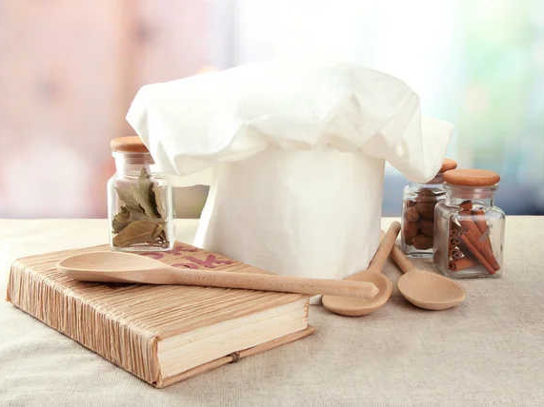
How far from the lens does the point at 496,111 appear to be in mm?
1207

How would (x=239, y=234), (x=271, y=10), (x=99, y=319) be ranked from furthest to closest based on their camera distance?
(x=271, y=10)
(x=239, y=234)
(x=99, y=319)

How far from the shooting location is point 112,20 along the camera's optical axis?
113 centimetres

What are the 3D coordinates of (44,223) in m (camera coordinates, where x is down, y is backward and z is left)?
(0.03, -1.06, 0.32)

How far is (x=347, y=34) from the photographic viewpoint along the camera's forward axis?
1139 millimetres

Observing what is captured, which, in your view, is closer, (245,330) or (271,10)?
(245,330)

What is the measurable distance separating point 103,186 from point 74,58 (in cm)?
21

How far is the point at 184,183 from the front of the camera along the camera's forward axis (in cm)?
82

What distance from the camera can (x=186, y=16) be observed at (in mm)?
1131

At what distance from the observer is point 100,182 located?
1208 mm

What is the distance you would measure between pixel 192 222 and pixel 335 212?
0.40 m

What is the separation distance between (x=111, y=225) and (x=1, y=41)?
1.73 feet

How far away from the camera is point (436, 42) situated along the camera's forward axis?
1155mm

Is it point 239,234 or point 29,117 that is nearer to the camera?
point 239,234

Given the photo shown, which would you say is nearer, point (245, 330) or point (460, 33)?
point (245, 330)

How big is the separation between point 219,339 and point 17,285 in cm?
24

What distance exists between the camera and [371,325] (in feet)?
2.18

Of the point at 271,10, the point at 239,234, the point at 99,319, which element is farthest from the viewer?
the point at 271,10

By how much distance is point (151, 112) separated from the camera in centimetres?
67

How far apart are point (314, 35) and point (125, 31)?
0.95 ft

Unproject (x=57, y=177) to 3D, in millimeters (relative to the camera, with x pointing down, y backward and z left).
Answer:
(-42, -1200, 345)

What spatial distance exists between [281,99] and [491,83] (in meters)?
0.68

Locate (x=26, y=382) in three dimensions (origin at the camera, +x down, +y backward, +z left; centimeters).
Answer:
(13, -55, 18)
